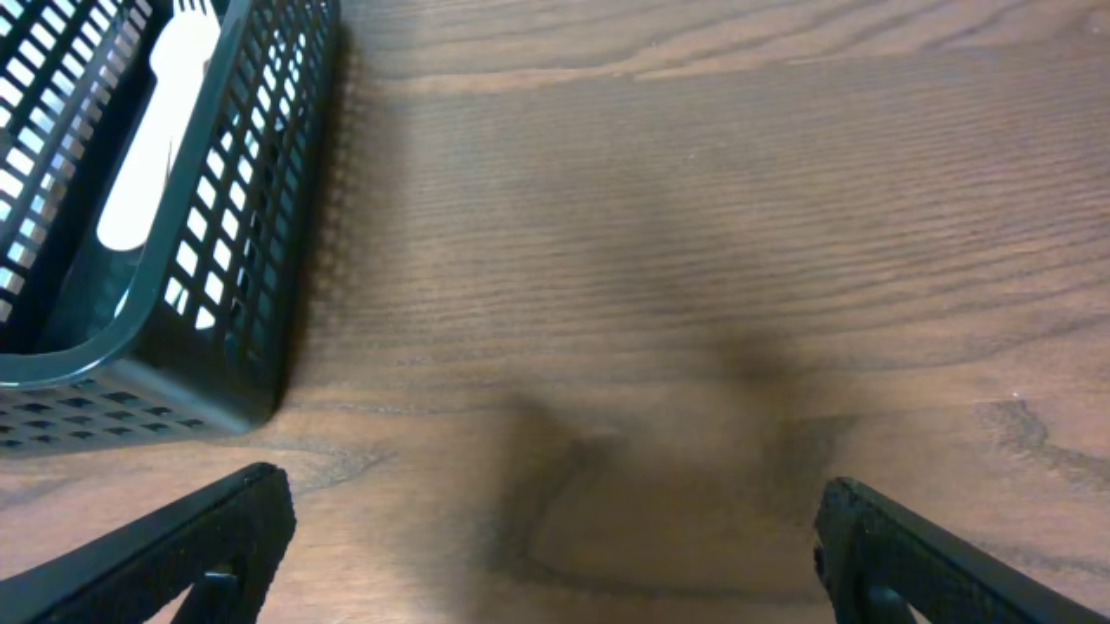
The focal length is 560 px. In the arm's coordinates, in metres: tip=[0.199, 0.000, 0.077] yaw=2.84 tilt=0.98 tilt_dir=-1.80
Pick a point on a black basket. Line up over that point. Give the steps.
Black basket: pixel (144, 331)
Going straight down, the gripper lands at: (580, 576)
Offset right in the image ≈ -0.101 m
Offset up in the image ≈ 0.046 m
Image right, in the arm's axes = (cos(yaw), sin(yaw)) = (cos(2.84), sin(2.84)) = (-0.955, 0.297)
Image up, in the arm's axes = (-sin(yaw), cos(yaw)) = (-0.297, -0.955)
Move = offset right · image right + offset up · image up = -0.101 · (-0.955, 0.297) + 0.046 · (-0.297, -0.955) = (0.083, -0.074) m
New position = tip + move = (0.199, 0.000) + (0.083, -0.074) = (0.282, -0.074) m
Length of the move = √(0.083² + (-0.074)²) = 0.111 m
Already lined up (within 0.02 m)? 0.111 ≥ 0.02, so no
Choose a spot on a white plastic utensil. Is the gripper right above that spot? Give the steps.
White plastic utensil: pixel (191, 33)
Going straight down, the gripper lands at: (580, 576)
Offset right in the image ≈ -0.213 m
Offset up in the image ≈ 0.273 m
Image right, in the arm's axes = (cos(yaw), sin(yaw)) = (cos(2.84), sin(2.84)) = (-0.955, 0.297)
Image up, in the arm's axes = (-sin(yaw), cos(yaw)) = (-0.297, -0.955)
Move = offset right · image right + offset up · image up = -0.213 · (-0.955, 0.297) + 0.273 · (-0.297, -0.955) = (0.122, -0.324) m
New position = tip + move = (0.199, 0.000) + (0.122, -0.324) = (0.321, -0.324) m
Length of the move = √(0.122² + (-0.324)²) = 0.346 m
Lined up (within 0.02 m)? 0.346 ≥ 0.02, so no
